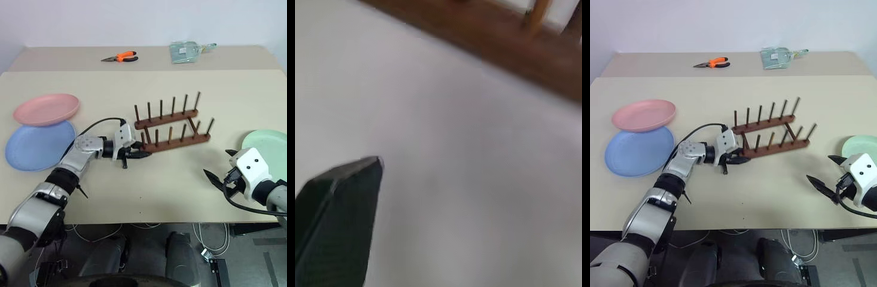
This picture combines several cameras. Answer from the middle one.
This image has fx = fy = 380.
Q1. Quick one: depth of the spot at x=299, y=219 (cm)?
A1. 6.9 centimetres

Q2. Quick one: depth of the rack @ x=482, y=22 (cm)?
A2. 18.7 centimetres

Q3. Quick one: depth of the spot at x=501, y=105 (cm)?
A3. 18.2 centimetres

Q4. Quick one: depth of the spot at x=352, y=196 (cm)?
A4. 8.2 centimetres

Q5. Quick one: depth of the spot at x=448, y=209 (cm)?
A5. 14.8 centimetres

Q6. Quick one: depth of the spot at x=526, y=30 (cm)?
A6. 18.5 centimetres

